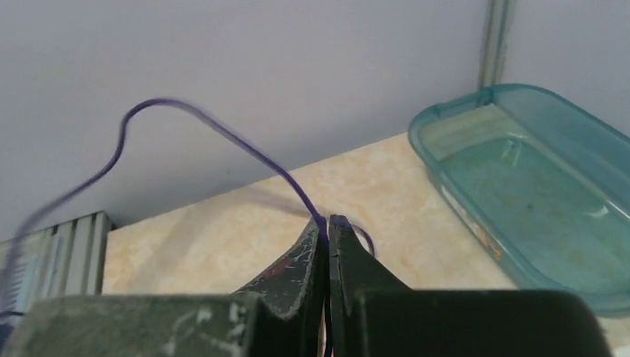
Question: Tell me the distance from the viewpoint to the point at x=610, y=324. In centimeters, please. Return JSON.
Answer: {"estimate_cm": 40.2}

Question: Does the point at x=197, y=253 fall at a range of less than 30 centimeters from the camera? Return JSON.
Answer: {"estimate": false}

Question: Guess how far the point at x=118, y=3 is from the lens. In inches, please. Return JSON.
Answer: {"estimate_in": 19.0}

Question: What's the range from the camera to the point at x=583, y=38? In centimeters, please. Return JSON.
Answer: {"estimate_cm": 51.6}

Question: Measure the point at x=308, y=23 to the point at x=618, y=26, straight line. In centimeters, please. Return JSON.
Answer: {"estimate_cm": 41.2}

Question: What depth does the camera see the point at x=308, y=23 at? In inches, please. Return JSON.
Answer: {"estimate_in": 22.3}

